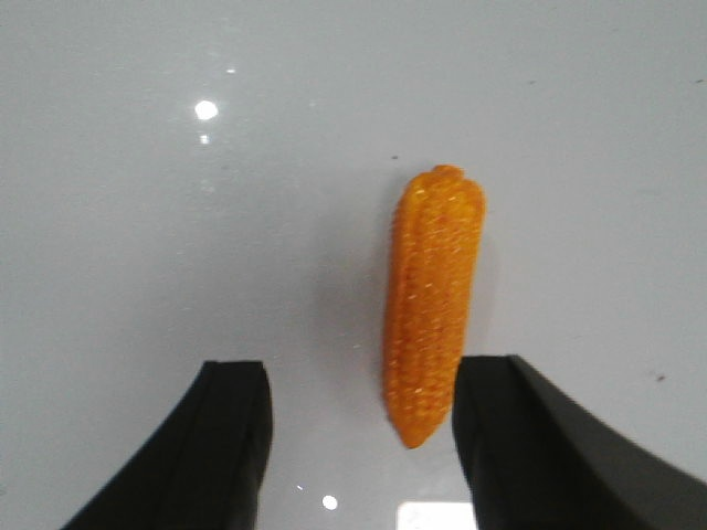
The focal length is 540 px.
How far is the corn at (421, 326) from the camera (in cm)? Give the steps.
Actual span ≈ 14.0 cm
Opposite edges: (403, 442), (447, 166)
Span in the image = sqrt((447 - 403)^2 + (442 - 166)^2) = 279 px
Depth = focal length * actual span / span in the image = 540 * 14.0 / 279 = 27.1 cm
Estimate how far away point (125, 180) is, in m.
0.320
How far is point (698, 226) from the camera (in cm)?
31.1
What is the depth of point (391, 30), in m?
0.343
